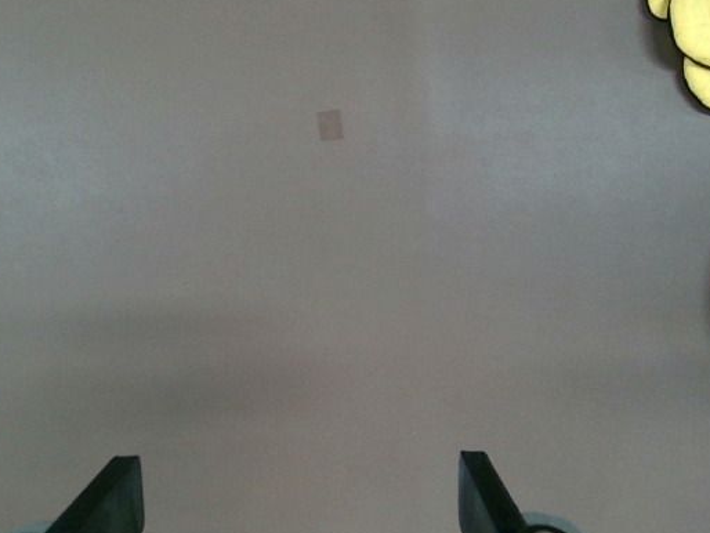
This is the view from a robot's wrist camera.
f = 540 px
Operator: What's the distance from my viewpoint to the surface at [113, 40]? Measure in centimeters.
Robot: 53.2 centimeters.
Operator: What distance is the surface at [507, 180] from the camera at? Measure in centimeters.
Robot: 54.4 centimeters.
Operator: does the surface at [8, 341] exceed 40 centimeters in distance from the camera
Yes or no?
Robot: Yes.
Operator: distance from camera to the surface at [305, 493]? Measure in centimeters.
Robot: 57.3 centimeters.
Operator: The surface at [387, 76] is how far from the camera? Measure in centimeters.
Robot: 53.5 centimeters.
